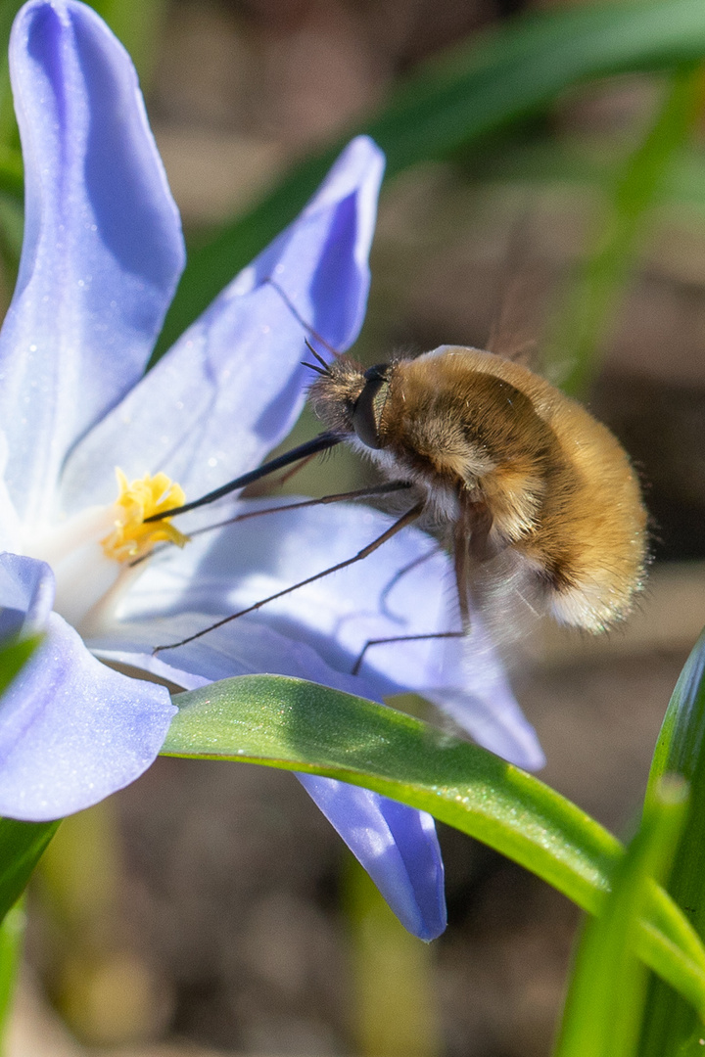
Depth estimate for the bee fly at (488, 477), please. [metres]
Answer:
The camera is 0.043 m from the bee fly at (488, 477).
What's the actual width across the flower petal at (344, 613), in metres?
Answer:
Something like 0.005 m.
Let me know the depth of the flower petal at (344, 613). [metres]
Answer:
0.049 m.
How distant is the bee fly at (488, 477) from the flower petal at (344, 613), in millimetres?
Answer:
8 mm or so.
